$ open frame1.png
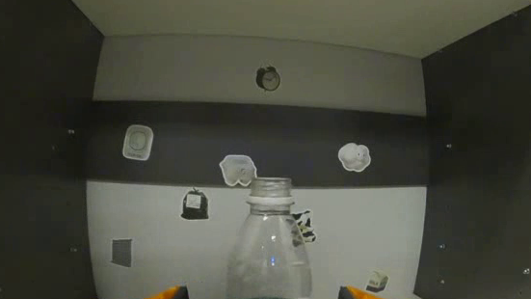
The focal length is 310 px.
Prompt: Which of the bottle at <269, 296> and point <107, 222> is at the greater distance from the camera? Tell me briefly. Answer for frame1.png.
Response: Probably point <107, 222>.

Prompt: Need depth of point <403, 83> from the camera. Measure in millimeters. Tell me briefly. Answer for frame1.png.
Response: It's 429 mm away.

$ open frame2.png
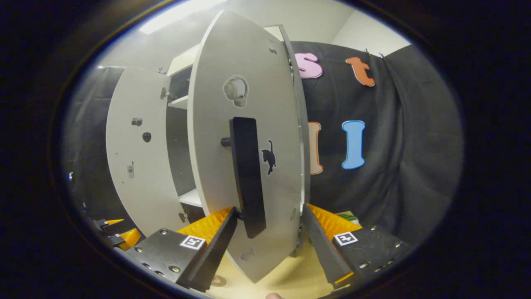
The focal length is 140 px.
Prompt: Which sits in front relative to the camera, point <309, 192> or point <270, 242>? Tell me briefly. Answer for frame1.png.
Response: Point <270, 242> sits closer.

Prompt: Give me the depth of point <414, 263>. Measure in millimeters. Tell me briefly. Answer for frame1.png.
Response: 410 mm.

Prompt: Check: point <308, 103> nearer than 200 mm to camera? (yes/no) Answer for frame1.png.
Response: no

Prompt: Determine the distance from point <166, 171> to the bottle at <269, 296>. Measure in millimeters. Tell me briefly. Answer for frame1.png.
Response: They're about 241 mm apart.

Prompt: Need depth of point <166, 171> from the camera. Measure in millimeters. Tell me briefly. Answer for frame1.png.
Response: Approximately 367 mm.

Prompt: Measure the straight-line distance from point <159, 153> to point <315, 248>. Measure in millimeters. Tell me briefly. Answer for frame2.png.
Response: They're about 520 mm apart.

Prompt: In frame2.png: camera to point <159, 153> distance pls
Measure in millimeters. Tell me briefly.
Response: Approximately 362 mm.

